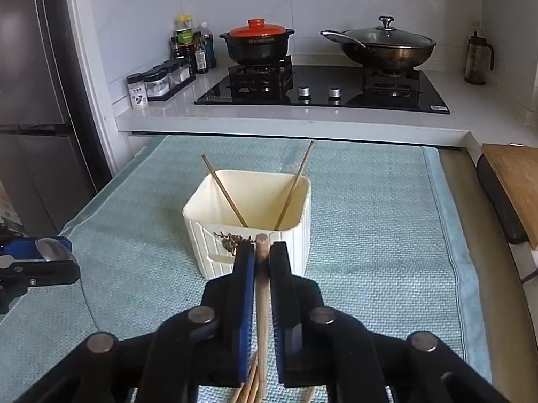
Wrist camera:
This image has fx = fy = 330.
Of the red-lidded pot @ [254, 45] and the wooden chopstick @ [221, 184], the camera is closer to the wooden chopstick.
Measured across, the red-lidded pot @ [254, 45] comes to 20.4 cm.
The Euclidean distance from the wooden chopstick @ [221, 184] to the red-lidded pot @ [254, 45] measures 63.9 cm.
